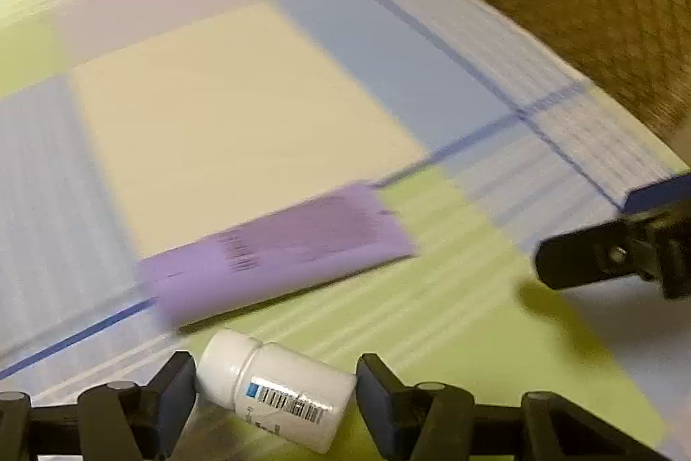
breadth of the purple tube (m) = 0.03
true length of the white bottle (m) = 0.04
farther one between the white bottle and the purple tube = purple tube
